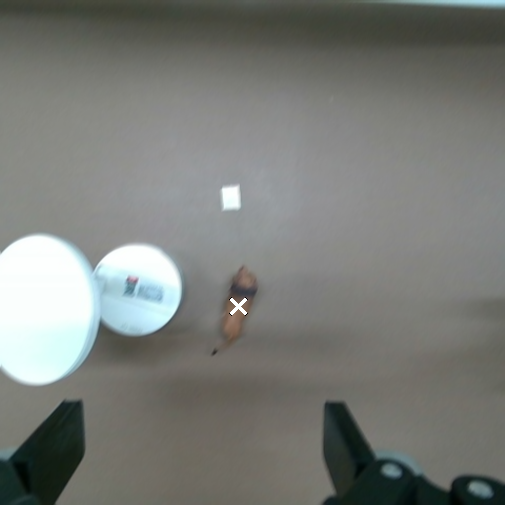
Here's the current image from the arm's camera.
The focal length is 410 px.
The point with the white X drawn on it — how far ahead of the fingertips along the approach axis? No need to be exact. 343 millimetres
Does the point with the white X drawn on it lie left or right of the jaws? right
